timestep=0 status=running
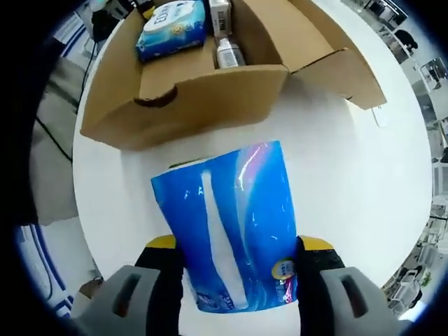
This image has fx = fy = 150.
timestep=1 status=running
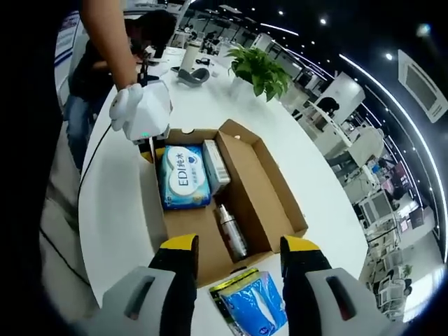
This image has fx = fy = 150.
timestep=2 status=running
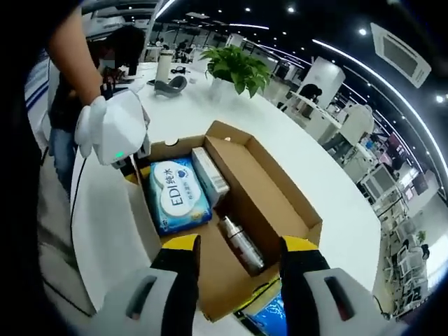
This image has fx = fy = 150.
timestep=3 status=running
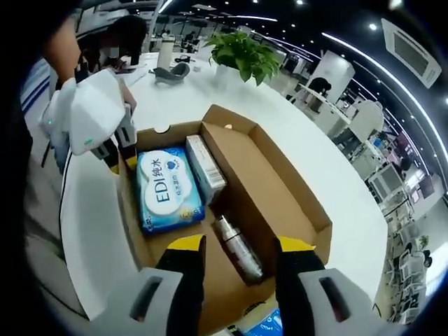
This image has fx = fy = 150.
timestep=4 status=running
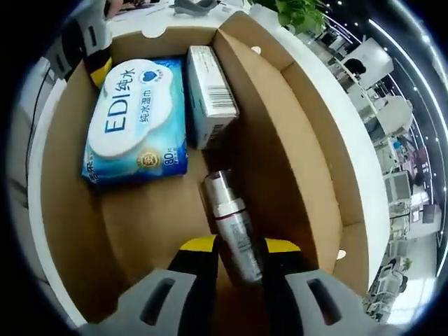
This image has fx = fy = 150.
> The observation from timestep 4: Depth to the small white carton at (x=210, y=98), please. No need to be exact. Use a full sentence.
The camera is separated from the small white carton at (x=210, y=98) by 0.11 m.
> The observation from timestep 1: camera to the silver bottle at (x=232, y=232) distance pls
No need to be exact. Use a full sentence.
The silver bottle at (x=232, y=232) appears at a camera distance of 0.28 m.
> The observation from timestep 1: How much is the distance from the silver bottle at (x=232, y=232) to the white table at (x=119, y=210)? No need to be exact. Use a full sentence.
From the silver bottle at (x=232, y=232) to the white table at (x=119, y=210) it is 0.23 m.
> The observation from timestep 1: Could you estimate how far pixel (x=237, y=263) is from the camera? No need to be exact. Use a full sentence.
In camera coordinates, pixel (x=237, y=263) has a depth of 0.24 m.
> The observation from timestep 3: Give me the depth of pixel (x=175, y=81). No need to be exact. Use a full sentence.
The camera sees pixel (x=175, y=81) at a depth of 0.51 m.
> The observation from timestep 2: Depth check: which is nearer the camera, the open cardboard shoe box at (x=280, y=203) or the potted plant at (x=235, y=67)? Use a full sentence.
Checking the open cardboard shoe box at (x=280, y=203) against the potted plant at (x=235, y=67), the one with less depth is the open cardboard shoe box.
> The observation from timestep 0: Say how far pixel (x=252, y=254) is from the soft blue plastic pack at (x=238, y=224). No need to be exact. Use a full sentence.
The distance from pixel (x=252, y=254) to the soft blue plastic pack at (x=238, y=224) is 0.02 m.
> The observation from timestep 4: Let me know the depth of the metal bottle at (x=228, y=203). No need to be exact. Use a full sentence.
The distance between the lens and the metal bottle at (x=228, y=203) is 0.13 m.
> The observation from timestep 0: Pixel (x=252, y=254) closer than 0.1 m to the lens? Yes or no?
yes
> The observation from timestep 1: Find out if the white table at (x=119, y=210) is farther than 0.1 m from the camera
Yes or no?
yes
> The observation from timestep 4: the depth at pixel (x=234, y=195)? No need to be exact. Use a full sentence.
From the look of it, pixel (x=234, y=195) is 0.13 m from the camera.
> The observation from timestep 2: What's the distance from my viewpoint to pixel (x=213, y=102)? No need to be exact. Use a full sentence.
Relative to the camera, pixel (x=213, y=102) sits at a depth of 0.67 m.
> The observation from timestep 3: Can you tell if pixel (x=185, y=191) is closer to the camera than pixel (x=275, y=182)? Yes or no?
yes
